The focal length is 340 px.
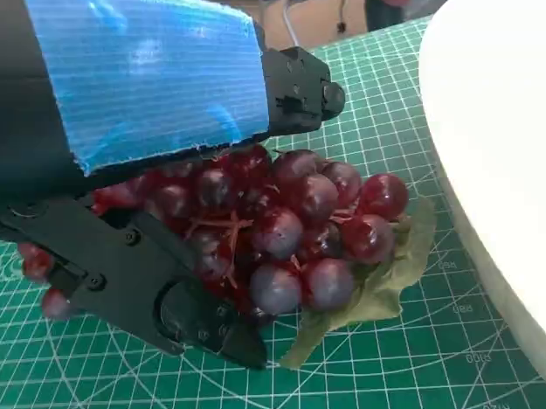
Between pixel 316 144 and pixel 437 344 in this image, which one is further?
pixel 316 144

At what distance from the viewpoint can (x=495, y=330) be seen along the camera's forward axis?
147mm

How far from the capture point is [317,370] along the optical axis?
0.15 metres

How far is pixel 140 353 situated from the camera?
0.18 m

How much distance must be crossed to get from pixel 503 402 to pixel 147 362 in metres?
0.16

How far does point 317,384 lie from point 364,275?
0.05 meters

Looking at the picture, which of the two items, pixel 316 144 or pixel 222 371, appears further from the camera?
pixel 316 144

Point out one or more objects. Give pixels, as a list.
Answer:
- grapes (294, 232)

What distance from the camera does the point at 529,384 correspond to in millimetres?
132

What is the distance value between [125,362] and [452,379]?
0.522 ft

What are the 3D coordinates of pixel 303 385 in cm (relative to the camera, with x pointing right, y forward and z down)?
(1.4, 15.2, 8.1)

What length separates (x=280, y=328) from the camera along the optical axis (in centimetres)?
17.2

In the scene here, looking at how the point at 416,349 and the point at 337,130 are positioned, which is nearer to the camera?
the point at 416,349

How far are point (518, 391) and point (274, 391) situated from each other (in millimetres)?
98

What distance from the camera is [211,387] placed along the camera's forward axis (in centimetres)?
16.2

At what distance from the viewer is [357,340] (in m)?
0.16

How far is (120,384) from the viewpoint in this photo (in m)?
0.17

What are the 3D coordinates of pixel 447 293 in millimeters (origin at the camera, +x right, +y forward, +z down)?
(84, 163, 42)
